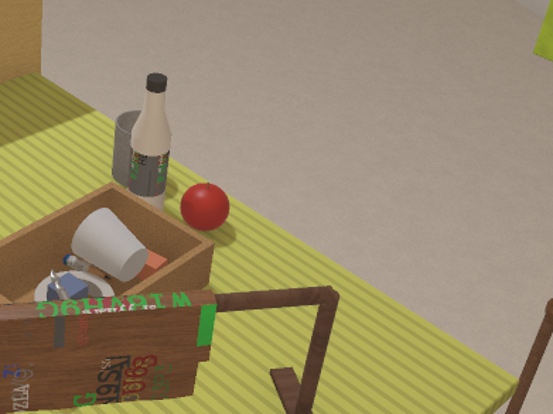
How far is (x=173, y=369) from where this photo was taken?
3.695 ft

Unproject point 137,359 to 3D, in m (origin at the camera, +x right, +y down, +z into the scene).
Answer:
(-0.150, 0.166, 1.057)

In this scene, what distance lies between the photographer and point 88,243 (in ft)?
4.338

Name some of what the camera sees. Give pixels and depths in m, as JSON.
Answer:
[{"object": "cup", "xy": [109, 245], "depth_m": 1.315}, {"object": "bottle", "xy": [150, 146], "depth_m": 1.433}]

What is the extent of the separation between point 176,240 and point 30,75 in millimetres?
618

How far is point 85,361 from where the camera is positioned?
1.035 meters

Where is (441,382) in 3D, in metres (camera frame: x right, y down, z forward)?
(0.212, 0.227, 1.321)

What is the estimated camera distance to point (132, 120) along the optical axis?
1.582 metres

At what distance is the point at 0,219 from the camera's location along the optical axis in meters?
1.446

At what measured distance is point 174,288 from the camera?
1.326 m

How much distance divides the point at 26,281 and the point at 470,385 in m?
0.610

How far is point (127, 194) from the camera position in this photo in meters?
1.423

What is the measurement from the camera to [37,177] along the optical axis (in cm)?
155.2
